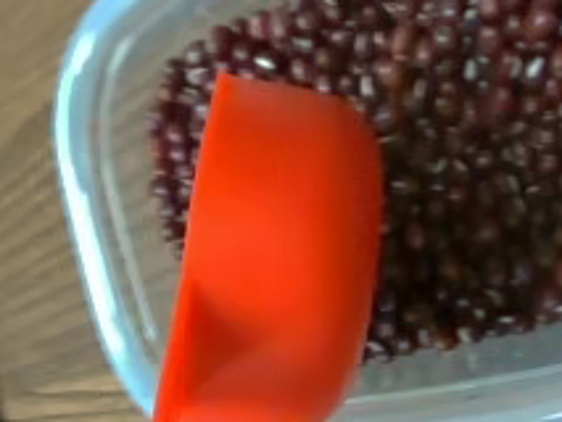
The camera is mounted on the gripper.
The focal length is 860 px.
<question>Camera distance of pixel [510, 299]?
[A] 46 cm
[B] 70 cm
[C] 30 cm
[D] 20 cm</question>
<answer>[D]</answer>
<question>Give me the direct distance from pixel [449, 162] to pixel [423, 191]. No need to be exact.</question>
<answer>1 cm</answer>
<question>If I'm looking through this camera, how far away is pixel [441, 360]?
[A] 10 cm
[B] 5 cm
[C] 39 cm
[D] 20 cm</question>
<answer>[D]</answer>
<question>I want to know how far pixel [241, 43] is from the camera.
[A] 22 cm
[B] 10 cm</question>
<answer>[A]</answer>
